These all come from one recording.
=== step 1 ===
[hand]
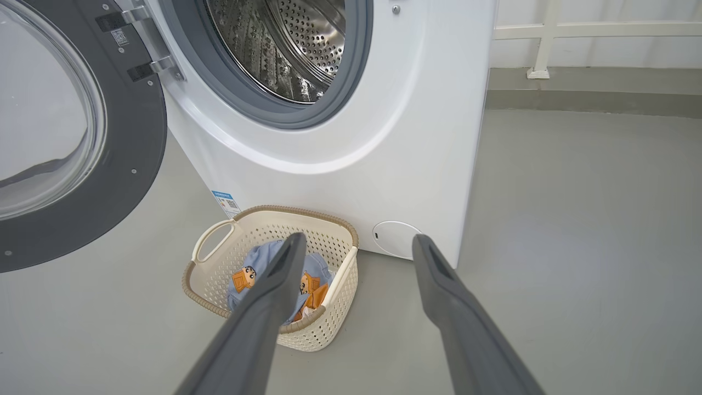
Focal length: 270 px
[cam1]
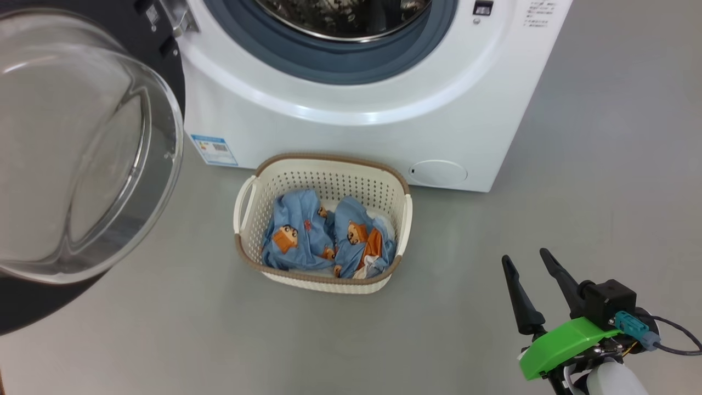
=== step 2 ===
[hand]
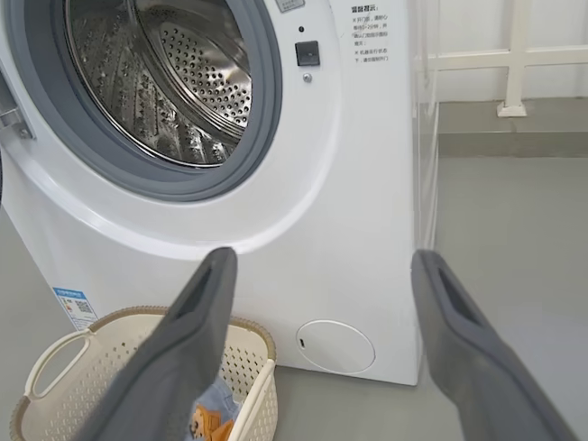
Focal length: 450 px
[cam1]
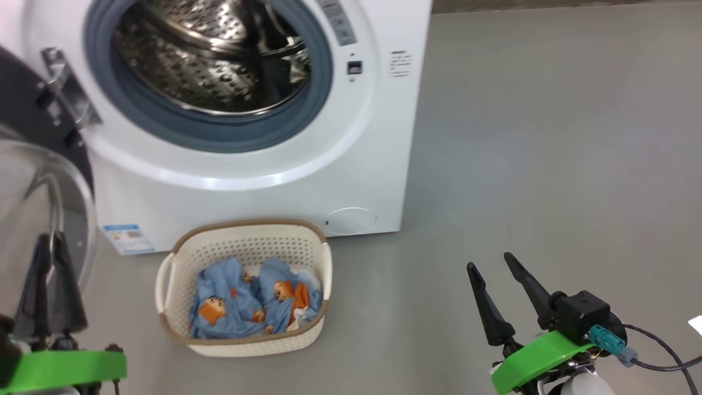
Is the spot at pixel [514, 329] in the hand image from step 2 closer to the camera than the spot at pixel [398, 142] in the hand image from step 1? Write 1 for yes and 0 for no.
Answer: 0
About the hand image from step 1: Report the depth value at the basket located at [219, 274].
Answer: 51.8 centimetres
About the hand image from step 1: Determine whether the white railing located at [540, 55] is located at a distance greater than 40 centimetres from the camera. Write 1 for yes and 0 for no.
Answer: 1
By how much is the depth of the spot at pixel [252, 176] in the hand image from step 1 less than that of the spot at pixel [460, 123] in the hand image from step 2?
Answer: 55.1 centimetres
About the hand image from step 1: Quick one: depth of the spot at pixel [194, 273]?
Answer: 47.2 centimetres
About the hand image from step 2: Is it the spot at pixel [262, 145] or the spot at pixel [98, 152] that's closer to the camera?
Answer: the spot at pixel [262, 145]
